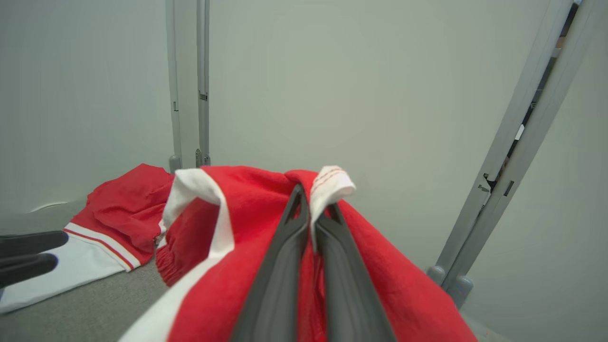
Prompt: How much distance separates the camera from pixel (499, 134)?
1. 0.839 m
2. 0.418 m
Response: 2.

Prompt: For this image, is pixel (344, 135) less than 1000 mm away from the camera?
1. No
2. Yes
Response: 2.

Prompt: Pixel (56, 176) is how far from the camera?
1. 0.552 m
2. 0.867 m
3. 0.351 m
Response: 1.

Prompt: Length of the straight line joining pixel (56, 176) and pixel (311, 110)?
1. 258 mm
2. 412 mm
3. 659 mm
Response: 3.

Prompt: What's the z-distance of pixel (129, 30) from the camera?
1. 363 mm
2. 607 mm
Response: 2.

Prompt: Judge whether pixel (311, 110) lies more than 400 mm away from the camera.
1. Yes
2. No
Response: 1.

